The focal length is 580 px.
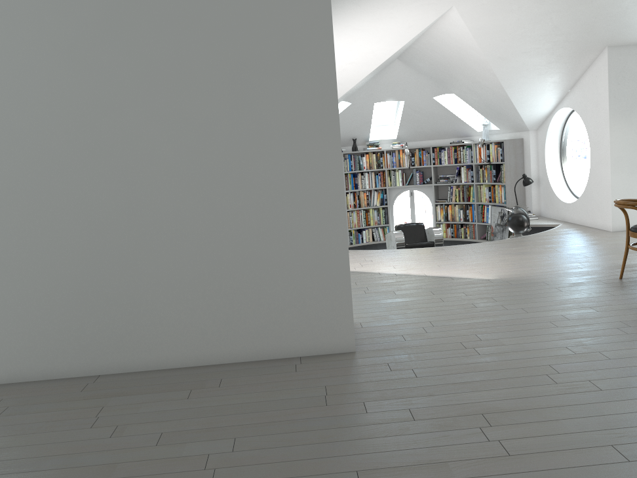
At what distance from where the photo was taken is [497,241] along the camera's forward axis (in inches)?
304

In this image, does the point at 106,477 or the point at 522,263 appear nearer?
the point at 106,477

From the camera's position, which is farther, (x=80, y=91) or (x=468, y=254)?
(x=468, y=254)

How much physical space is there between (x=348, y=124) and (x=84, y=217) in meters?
8.09

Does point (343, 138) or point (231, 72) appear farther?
point (343, 138)

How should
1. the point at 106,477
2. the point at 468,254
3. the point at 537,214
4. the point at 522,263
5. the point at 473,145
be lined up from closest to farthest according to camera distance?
the point at 106,477 → the point at 522,263 → the point at 468,254 → the point at 537,214 → the point at 473,145

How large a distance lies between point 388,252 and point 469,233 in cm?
447

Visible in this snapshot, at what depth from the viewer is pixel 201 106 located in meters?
3.58

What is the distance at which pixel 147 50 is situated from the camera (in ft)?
11.6

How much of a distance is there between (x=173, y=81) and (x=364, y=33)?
12.5 ft

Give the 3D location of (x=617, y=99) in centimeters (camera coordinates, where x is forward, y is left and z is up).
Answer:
(760, -395, 184)

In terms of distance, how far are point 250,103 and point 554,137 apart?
7.42 metres

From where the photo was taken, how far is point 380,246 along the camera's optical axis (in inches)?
474

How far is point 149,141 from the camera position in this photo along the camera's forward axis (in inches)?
142

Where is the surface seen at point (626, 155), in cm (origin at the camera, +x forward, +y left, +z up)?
(771, -411, 111)

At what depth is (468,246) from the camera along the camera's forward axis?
295 inches

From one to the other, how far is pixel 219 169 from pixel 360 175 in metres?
8.37

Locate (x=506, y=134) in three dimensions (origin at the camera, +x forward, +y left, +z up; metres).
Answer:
(10.68, -3.48, 1.94)

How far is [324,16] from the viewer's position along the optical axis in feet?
11.6

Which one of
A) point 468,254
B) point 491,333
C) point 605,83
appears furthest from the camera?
point 605,83

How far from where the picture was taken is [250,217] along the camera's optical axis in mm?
3693

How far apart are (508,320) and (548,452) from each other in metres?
1.90

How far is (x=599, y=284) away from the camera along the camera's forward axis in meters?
5.08
